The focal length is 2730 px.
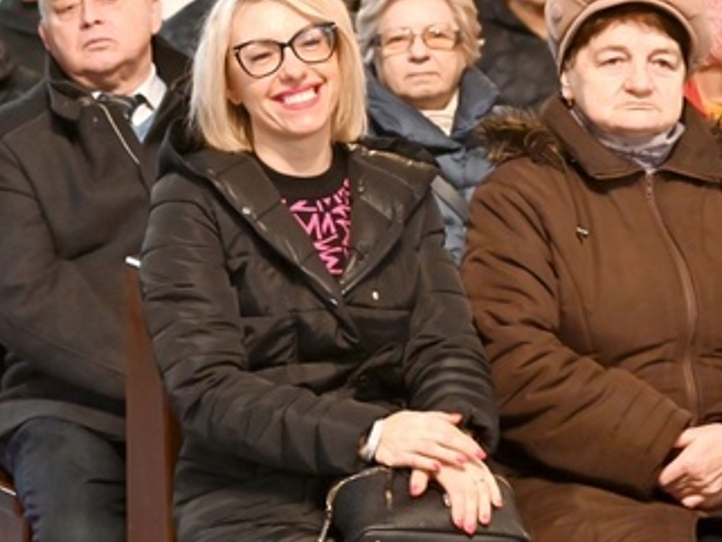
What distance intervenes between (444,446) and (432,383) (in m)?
0.18

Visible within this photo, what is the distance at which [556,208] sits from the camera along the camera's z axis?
3.93 m

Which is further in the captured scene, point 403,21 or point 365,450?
point 403,21

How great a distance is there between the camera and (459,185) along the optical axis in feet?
15.2

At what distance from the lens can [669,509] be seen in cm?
381

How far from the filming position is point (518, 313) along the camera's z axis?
389 centimetres

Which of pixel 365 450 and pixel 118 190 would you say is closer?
pixel 365 450

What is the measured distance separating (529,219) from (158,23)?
1177 mm

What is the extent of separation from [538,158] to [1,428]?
3.49ft

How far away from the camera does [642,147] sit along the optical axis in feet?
13.1

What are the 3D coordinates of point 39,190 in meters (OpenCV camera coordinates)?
(-0.53, -0.13, 4.44)

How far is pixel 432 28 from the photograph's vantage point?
15.6ft

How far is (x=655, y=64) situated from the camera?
158 inches

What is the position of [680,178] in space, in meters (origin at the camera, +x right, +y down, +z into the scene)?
(0.46, -0.13, 4.01)

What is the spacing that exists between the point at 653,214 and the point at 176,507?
0.81 m

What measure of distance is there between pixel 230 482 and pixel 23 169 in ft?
2.95

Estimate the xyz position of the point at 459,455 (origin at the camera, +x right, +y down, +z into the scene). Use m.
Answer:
(0.13, 0.24, 3.55)

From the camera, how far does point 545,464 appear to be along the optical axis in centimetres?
390

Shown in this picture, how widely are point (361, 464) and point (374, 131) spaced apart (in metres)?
1.29

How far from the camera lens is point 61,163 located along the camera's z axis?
14.6 ft
